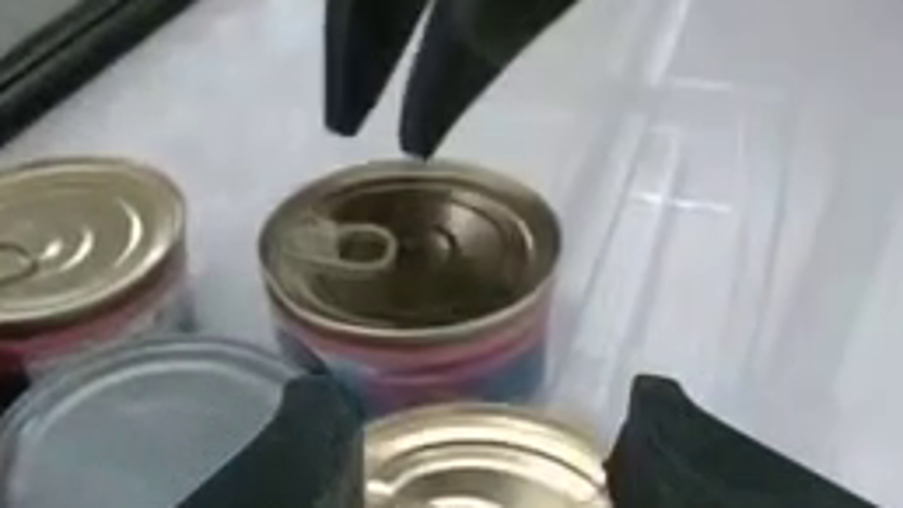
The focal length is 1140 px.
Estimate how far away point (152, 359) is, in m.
0.31
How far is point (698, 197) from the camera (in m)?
0.41
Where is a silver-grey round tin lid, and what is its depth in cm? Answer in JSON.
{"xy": [138, 422], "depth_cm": 28.5}
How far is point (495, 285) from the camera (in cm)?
30.3
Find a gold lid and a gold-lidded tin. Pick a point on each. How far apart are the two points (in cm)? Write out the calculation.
Gold lid: pixel (36, 239), depth ≈ 33.9 cm
Gold-lidded tin: pixel (411, 246), depth ≈ 32.2 cm
Offset in the image plane ≈ 11.2 cm
Depth offset = 33.9 - 32.2 = 1.7 cm
Straight-line distance = √(offset in the image plane² + depth offset²) = √(11.2² + 1.7²) = 11.3 cm
